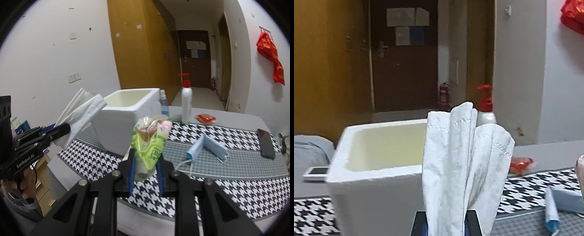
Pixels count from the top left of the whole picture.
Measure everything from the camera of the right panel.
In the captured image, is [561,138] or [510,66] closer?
[561,138]

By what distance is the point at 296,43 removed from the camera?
1.256 metres

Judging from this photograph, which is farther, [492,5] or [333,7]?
[492,5]

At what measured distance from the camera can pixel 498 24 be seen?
207.0 centimetres

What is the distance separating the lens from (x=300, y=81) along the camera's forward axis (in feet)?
4.340

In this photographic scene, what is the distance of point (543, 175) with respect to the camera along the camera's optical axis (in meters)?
0.534

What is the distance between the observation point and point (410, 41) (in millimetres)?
3805

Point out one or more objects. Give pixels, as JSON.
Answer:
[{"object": "white foam box", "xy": [381, 163]}]

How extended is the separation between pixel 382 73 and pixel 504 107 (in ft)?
7.789

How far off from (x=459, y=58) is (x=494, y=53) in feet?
3.738

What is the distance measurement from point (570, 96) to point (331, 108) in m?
1.516

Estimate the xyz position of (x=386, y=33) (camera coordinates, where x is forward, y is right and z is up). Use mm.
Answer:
(3707, -798, 1321)

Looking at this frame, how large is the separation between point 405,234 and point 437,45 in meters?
3.871

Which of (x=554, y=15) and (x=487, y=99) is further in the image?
(x=554, y=15)

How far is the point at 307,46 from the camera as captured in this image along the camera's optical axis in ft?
4.189

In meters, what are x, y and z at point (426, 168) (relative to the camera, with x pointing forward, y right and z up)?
(0.127, -0.006, -0.025)

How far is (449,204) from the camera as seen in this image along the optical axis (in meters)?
0.114

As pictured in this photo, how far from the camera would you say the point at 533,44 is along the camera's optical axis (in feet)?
5.127
